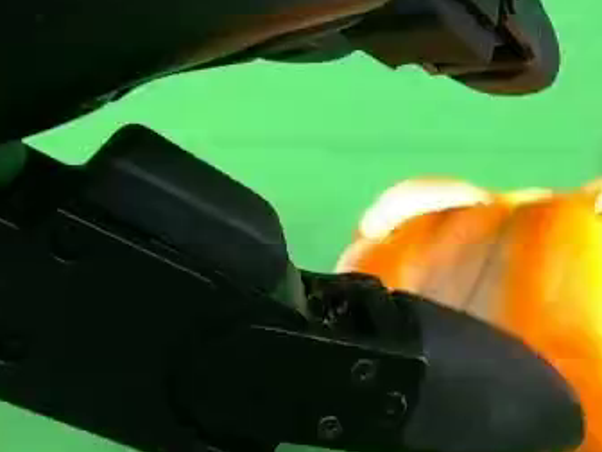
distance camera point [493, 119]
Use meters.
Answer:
0.277 meters
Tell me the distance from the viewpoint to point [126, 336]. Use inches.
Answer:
3.5 inches
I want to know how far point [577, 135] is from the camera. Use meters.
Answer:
0.251 meters
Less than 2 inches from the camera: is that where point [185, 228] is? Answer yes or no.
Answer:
no
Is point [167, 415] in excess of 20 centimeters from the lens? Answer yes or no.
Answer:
no
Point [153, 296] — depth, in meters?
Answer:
0.087 meters
